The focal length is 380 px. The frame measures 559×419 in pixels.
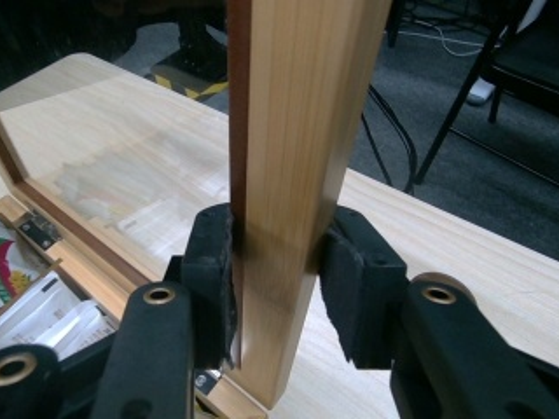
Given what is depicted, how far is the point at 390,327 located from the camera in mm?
77

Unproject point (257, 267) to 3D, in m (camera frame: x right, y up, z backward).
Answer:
(-0.006, -0.015, -0.098)

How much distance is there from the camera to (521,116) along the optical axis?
141.9 centimetres

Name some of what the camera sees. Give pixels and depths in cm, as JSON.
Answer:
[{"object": "wooden post", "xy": [299, 105], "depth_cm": 6.5}]

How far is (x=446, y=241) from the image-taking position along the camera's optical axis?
0.325 meters

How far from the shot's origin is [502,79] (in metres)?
0.905

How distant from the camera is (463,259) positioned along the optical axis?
31.4 cm

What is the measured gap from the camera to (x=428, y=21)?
184.0 centimetres

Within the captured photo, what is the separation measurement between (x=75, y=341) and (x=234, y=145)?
7.14 inches

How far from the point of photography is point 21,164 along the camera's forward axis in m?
0.227

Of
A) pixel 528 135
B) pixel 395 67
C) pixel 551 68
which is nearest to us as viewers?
pixel 551 68

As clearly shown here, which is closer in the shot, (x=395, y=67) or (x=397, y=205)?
(x=397, y=205)

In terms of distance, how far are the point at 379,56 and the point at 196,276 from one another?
1787mm

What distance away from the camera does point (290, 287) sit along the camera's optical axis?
9.5cm

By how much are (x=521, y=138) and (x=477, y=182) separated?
10.86 inches

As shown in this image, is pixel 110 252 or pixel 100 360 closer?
pixel 100 360

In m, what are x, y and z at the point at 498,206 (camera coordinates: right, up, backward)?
(0.638, 0.008, -1.176)

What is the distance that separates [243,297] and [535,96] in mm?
977
